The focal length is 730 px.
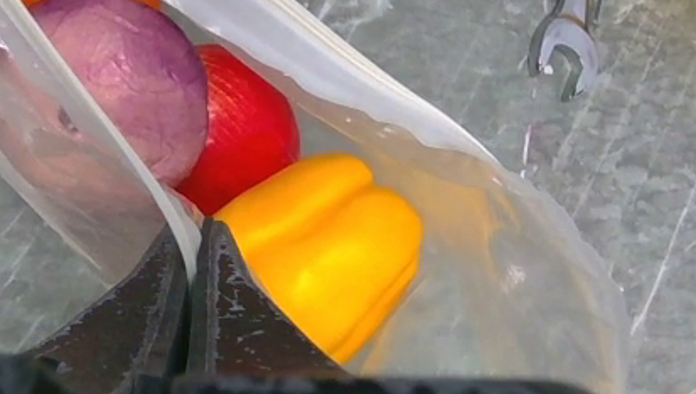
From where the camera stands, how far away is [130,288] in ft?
0.33

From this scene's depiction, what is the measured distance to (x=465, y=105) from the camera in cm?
42.8

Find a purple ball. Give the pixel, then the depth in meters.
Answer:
(127,76), 0.219 meters

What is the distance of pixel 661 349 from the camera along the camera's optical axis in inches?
19.54

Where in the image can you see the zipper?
(277, 9)

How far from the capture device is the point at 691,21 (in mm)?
523

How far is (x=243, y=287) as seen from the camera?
0.10 meters

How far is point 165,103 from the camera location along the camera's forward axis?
0.23 m

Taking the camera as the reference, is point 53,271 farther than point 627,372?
No

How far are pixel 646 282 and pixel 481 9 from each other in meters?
0.20

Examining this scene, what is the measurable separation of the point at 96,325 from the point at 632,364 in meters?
0.45

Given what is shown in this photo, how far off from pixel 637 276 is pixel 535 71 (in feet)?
0.48

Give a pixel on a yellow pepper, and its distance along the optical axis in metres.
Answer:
(331, 244), 0.255 metres

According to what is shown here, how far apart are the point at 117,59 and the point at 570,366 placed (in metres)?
0.34

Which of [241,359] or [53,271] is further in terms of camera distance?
[53,271]

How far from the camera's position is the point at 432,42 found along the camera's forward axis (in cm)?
41.7

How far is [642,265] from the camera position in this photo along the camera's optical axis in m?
0.49

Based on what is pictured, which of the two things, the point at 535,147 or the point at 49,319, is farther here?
the point at 535,147

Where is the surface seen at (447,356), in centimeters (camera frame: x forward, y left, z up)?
(41.6, -5.2, -8.6)

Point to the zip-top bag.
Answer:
[506, 244]

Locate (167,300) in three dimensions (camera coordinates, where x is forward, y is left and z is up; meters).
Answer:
(0.097, 0.024, -0.014)
